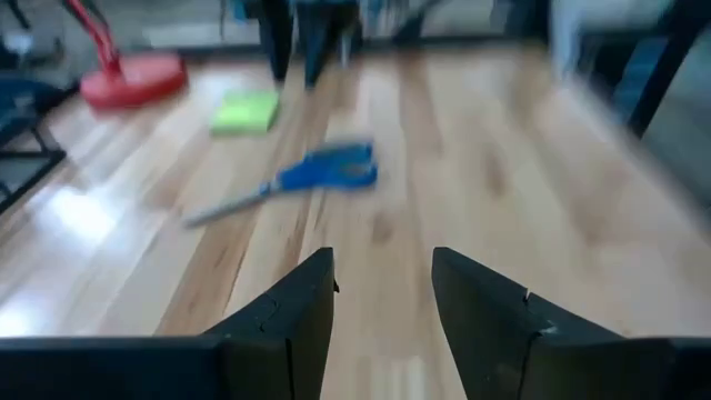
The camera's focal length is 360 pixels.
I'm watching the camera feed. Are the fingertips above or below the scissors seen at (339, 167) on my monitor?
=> below
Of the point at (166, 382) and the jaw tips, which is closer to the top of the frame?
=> the jaw tips
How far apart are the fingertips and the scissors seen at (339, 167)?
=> around 247mm
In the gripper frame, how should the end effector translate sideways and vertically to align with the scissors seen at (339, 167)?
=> 29mm left; 31mm down
